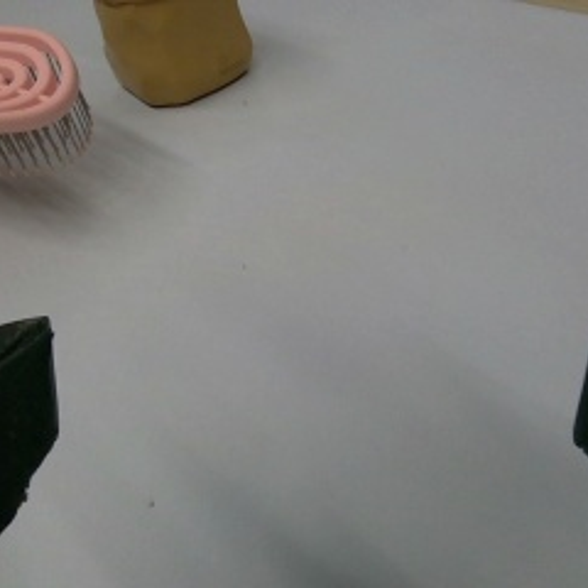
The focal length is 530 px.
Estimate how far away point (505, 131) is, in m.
0.255
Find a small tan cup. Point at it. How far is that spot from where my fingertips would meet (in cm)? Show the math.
Where the fingertips would meet: at (303, 324), depth ~ 11.2 cm
Small tan cup: at (177, 42), depth ~ 27.8 cm
Forward = object depth - fingertip depth = 27.8 - 11.2 = 16.6 cm
Right of the fingertips ~ -5.3 cm
Down from the fingertips ~ -13.8 cm
Distance = sqrt(forward**2 + right**2 + down**2) = sqrt(16.6**2 + (-5.3)**2 + (-13.8)**2) = 22.2 cm
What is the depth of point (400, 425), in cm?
16.4
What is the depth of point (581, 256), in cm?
19.9
